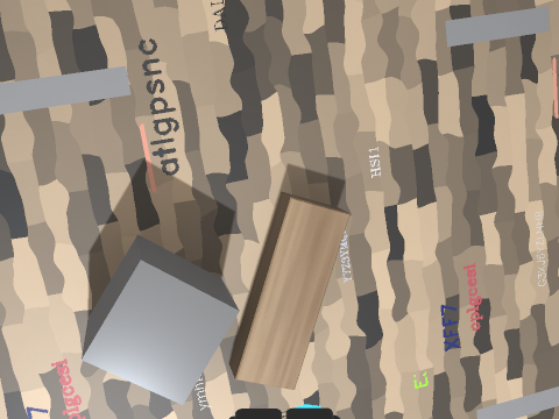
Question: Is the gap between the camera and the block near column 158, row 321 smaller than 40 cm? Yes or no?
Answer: Yes

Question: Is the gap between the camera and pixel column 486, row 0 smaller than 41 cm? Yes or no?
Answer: Yes

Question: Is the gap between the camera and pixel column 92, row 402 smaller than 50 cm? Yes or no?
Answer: Yes

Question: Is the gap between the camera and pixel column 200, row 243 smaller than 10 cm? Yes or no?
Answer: No

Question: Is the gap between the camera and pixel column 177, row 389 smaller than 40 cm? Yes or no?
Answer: Yes

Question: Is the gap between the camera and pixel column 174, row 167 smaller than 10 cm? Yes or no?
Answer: No

